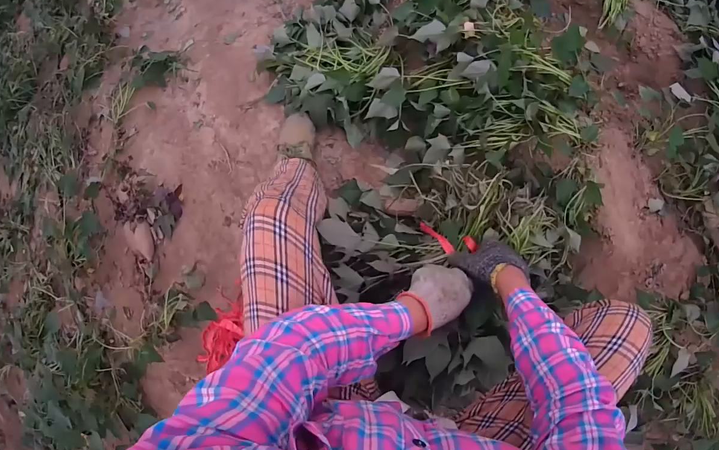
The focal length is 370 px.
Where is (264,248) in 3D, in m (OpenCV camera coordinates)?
(-0.111, 0.029, 0.420)

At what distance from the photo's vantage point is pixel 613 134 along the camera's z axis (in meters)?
0.68

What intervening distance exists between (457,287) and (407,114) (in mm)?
529

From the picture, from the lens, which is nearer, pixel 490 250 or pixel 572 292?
pixel 490 250

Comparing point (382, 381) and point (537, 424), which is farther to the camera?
point (382, 381)

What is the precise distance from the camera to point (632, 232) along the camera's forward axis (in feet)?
2.13

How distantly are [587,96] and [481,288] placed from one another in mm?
495

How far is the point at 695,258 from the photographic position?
0.60 metres

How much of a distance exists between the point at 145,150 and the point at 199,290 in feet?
1.43

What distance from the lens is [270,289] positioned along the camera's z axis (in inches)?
16.43

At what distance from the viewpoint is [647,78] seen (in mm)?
754

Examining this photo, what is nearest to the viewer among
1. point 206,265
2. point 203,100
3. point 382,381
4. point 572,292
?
point 382,381

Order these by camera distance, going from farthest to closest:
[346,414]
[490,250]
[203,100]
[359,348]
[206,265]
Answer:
[203,100], [206,265], [490,250], [359,348], [346,414]

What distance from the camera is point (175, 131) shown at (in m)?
0.93

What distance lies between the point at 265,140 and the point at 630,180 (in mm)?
877

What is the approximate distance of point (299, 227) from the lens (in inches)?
17.33

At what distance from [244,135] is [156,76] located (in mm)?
406

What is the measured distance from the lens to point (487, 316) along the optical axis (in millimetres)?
563

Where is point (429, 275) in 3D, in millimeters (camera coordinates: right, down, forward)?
(99, 73, 521)

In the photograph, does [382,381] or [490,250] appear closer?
[490,250]

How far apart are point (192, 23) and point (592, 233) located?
1.33m

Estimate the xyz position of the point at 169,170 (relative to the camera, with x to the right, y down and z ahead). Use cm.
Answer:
(-49.9, -12.5, 86.7)

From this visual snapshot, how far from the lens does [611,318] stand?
14.14 inches
